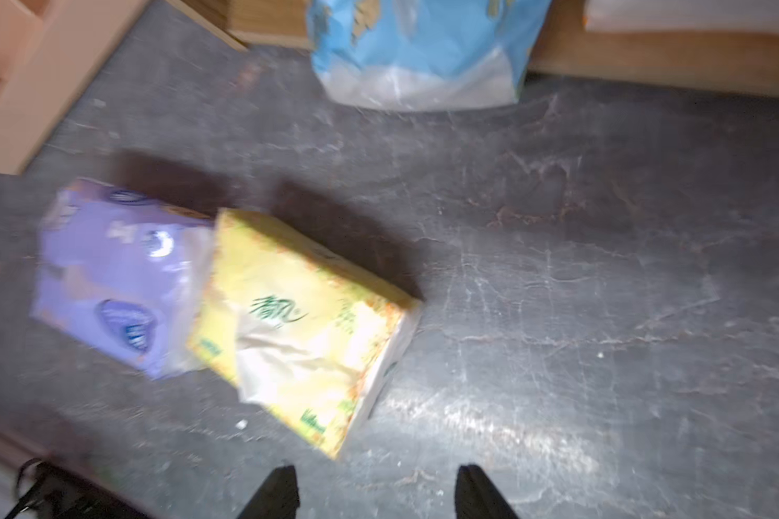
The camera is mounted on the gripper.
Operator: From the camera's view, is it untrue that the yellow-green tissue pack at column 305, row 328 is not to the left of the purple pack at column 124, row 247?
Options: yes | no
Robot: no
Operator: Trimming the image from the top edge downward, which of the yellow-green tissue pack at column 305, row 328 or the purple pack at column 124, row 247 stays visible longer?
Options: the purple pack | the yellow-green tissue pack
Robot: the yellow-green tissue pack
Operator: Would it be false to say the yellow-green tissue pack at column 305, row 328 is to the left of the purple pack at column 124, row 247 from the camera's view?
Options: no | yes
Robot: yes
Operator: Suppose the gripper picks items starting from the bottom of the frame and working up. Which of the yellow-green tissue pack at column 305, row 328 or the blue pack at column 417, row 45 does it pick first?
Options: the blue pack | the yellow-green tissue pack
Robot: the yellow-green tissue pack
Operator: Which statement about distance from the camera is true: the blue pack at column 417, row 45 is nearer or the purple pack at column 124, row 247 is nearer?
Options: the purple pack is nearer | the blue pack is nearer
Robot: the blue pack is nearer
